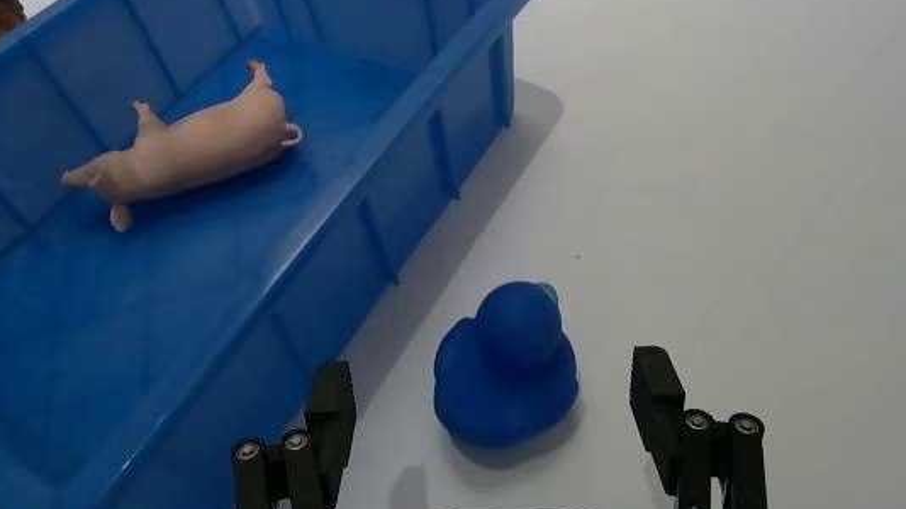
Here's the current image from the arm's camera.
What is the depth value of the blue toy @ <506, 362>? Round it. The depth is 20 cm.
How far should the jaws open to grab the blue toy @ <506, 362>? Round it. I'd estimate 4 cm.
